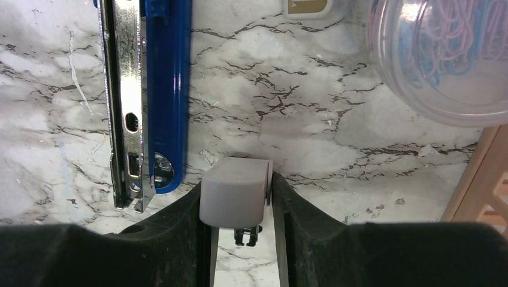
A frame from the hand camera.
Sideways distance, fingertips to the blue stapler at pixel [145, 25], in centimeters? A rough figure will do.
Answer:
4 left
